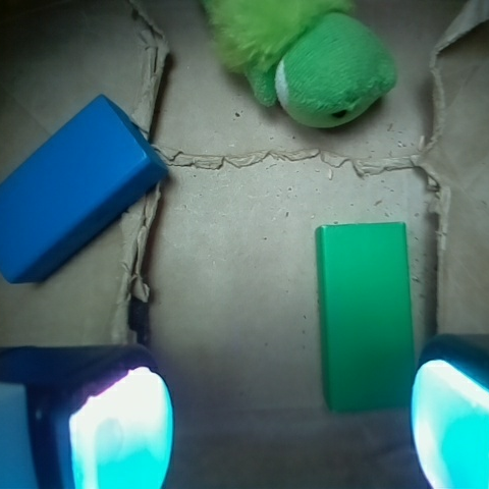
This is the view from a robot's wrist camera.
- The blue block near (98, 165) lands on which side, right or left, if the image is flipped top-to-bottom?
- left
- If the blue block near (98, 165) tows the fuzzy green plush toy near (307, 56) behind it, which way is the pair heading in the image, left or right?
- left
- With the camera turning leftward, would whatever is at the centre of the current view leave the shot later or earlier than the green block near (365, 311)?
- later
